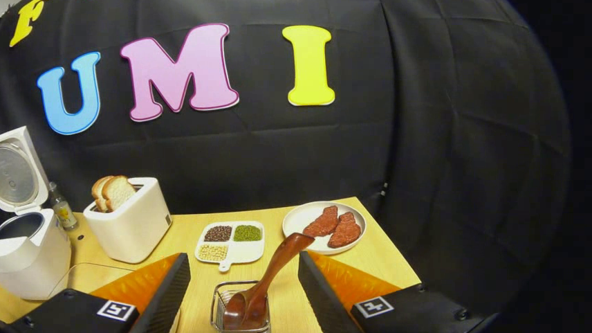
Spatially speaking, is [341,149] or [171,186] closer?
[171,186]

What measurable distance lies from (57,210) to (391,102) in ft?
4.086

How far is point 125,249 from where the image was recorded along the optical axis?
34.7 cm

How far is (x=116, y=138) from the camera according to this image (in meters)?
0.535

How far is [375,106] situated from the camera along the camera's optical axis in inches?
29.44

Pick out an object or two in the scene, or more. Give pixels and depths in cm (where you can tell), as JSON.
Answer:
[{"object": "brown wooden spoon", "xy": [269, 273], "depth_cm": 25.8}, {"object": "white toaster", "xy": [131, 221], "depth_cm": 36.0}, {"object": "clear wire chopstick holder", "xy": [241, 322]}, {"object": "cooker", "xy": [20, 256]}, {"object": "small bottle", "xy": [60, 208], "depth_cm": 37.4}]

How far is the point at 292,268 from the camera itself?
409 millimetres

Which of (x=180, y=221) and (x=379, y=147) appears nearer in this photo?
(x=180, y=221)

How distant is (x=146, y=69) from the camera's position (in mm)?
489

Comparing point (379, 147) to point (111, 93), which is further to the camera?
point (379, 147)

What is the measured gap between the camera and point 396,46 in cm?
66.6

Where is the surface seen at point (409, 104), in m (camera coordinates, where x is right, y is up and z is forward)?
(0.439, 0.246, 0.720)

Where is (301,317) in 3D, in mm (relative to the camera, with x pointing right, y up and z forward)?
(30, -283, 290)

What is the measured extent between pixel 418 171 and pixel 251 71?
0.697m

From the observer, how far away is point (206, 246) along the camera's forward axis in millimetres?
452

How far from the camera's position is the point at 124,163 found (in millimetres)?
573

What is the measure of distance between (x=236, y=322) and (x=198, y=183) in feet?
1.818

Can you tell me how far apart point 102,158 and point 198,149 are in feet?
1.188
